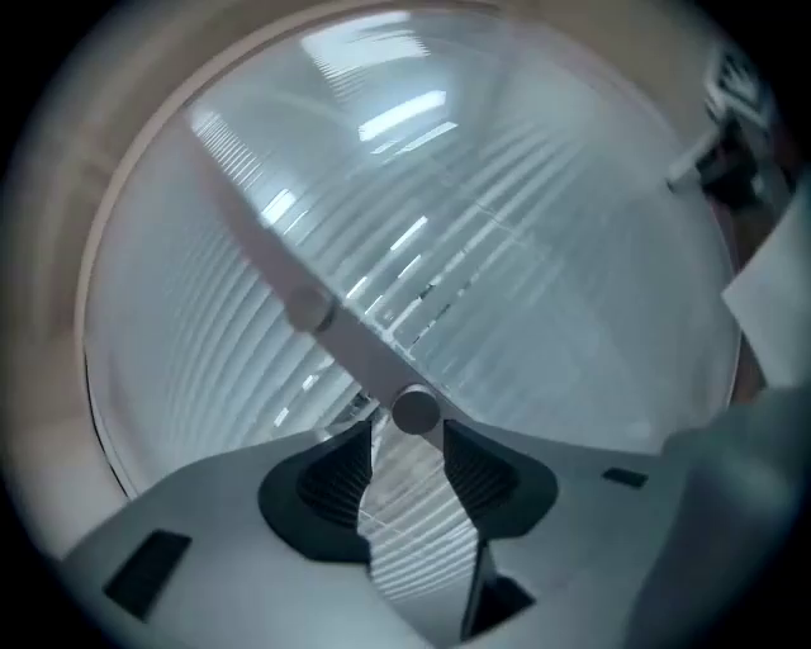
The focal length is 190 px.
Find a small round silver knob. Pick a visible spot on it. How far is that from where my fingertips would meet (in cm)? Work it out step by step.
Where the fingertips would meet: pixel (420, 413), depth ≈ 11.0 cm
Small round silver knob: pixel (415, 411), depth ≈ 11.4 cm
Ahead = object depth − fingertip depth = 11.4 − 11.0 = 0.4 cm
Right of the fingertips ≈ -0.3 cm
Down from the fingertips ≈ 0.1 cm
Distance = √(ahead² + right² + down²) = √(0.4² + (-0.3)² + 0.1²) = 0.5 cm
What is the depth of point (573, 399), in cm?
12.9
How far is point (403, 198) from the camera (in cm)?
14.6
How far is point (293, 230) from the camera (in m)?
0.138
